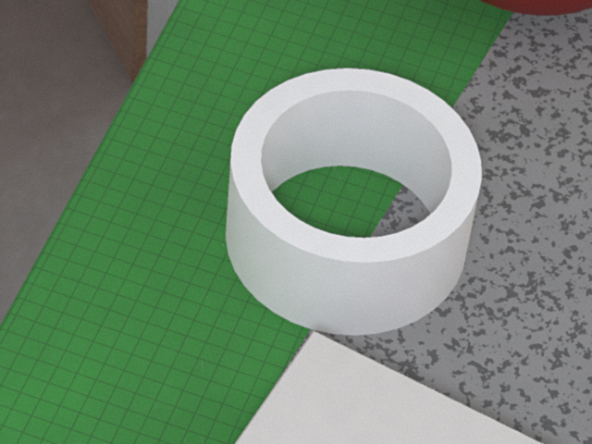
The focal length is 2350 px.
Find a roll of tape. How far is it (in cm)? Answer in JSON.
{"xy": [362, 137], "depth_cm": 97.5}
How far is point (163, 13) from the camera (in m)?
2.20
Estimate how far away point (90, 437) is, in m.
0.90
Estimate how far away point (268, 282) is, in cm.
92.9
